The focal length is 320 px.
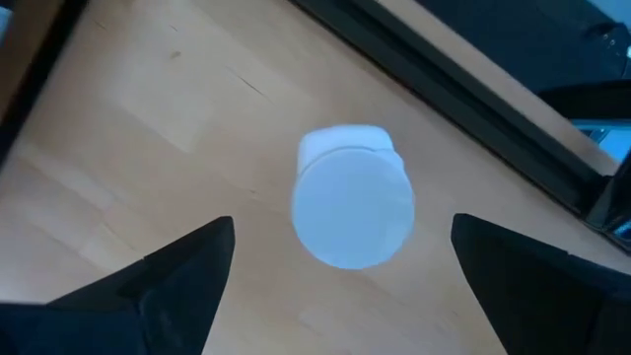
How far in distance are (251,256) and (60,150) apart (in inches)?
4.97

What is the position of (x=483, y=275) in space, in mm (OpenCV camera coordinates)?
(48, 28, 90)

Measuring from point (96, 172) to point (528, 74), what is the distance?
0.253 metres

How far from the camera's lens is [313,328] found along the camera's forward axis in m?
0.198

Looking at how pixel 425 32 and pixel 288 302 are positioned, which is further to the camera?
pixel 288 302

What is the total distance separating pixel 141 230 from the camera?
18.9 cm

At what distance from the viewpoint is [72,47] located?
16.9cm

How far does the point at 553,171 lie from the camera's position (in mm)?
158

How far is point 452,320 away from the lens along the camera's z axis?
193mm

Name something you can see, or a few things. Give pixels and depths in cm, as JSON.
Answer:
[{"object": "white-capped bottle", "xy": [354, 209], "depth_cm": 9.5}]

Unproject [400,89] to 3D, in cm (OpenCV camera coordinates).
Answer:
(4.6, -4.6, 16.8)

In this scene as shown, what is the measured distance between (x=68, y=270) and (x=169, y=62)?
144 millimetres

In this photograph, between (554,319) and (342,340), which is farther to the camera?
(342,340)

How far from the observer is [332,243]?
0.098 metres

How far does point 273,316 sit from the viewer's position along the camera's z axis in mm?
197

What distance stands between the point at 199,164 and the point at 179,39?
0.066m

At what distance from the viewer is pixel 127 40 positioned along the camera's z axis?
168 mm

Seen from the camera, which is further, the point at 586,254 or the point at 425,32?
the point at 586,254
